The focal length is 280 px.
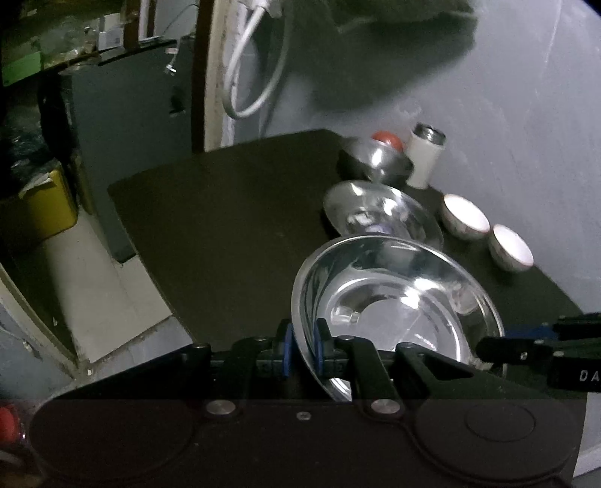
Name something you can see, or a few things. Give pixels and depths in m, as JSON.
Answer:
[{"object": "dark bench", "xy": [225, 210], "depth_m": 0.323}, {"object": "wide steel plate", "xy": [394, 312], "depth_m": 0.191}]

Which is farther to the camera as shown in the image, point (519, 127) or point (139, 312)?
point (139, 312)

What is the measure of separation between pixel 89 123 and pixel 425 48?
941mm

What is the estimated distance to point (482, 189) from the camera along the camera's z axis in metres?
0.419

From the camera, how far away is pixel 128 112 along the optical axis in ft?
2.301

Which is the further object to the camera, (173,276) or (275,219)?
(275,219)

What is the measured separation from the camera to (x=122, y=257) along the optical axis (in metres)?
1.082

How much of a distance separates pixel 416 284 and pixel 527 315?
0.797 ft

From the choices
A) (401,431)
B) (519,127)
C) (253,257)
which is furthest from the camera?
(519,127)

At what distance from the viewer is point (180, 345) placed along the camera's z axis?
0.920m

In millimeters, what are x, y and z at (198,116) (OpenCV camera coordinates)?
(-298, -401, 681)

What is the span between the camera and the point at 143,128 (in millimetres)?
793

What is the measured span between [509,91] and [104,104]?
1.036 m

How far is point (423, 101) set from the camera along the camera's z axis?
1.374ft

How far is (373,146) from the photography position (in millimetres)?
440

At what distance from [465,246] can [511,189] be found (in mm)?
156

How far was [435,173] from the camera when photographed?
1.555 feet

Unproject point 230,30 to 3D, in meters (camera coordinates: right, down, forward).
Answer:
(-0.176, -0.542, 0.484)
